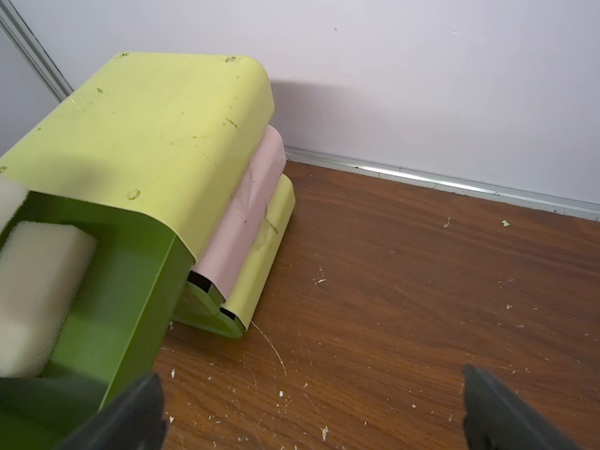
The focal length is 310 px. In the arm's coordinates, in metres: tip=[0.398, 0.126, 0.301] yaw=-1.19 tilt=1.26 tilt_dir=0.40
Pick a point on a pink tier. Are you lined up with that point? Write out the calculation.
Pink tier: pixel (251, 200)
Where the gripper would land if lowered straight down: below the image
Error right in the image ≈ -0.066 m
Error up in the image ≈ 0.222 m
Image right, in the arm's axes = (cos(yaw), sin(yaw)) = (cos(-1.19), sin(-1.19)) = (0.372, -0.928)
Image up, in the arm's axes = (-sin(yaw), cos(yaw)) = (0.928, 0.372)
Move = error right × image right + error up × image up = -0.066 × (0.372, -0.928) + 0.222 × (0.928, 0.372) = (0.181, 0.144) m
New position = tip + move = (0.398, 0.126) + (0.181, 0.144) = (0.579, 0.270) m
Length of the move = √(0.181² + 0.144²) = 0.231 m
Lined up (within 0.02 m)? 0.231 ≥ 0.02, so no
